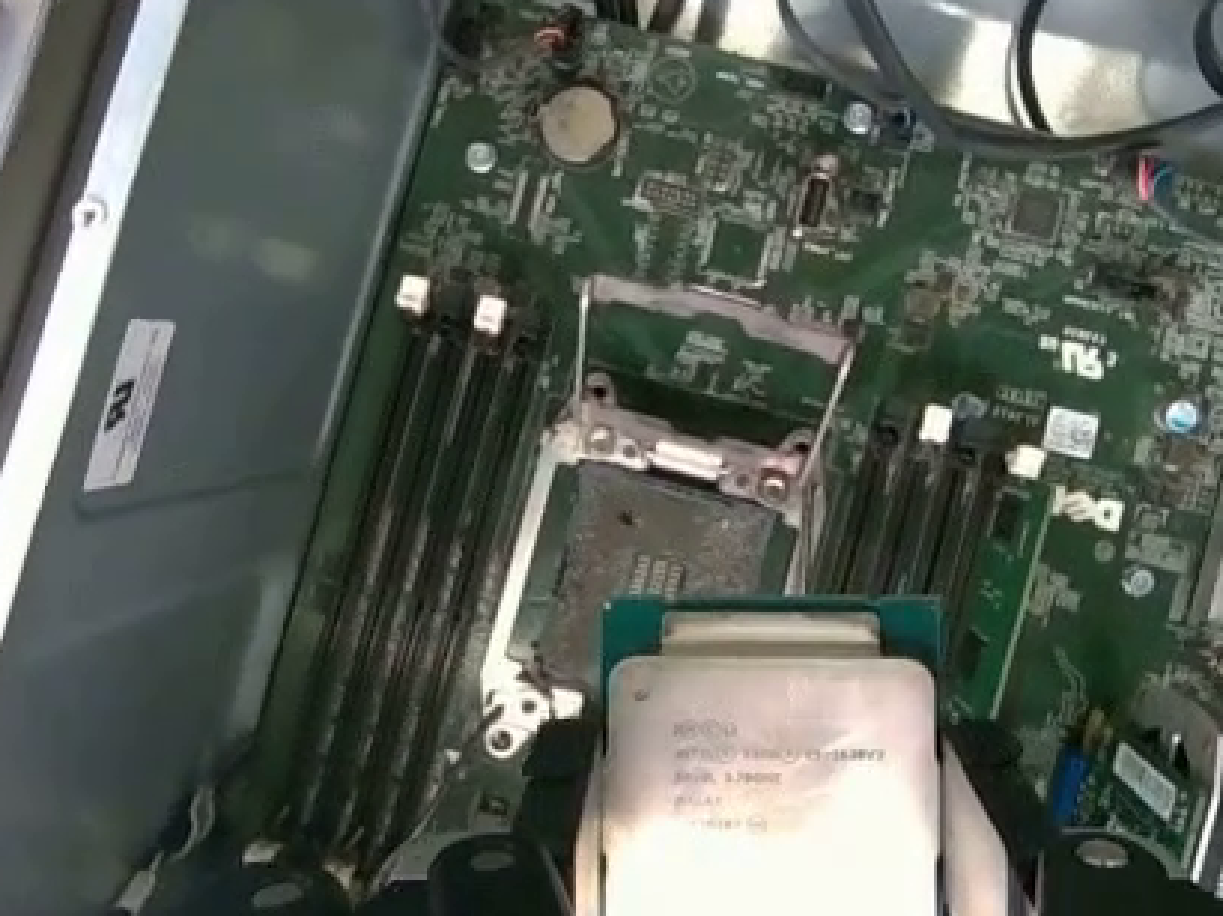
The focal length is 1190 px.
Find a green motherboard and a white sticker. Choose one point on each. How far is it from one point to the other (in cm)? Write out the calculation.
Green motherboard: at (1087, 398), depth ≈ 30.8 cm
White sticker: at (147, 341), depth ≈ 20.5 cm
Gap across the image ≈ 19.7 cm
Depth gap = 30.8 - 20.5 = 10.3 cm
Straight-line distance = √(gap across the image² + depth gap²) = √(19.7² + 10.3²) = 22.2 cm
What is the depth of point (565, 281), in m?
0.314
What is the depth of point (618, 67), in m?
0.317
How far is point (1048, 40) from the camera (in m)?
0.327
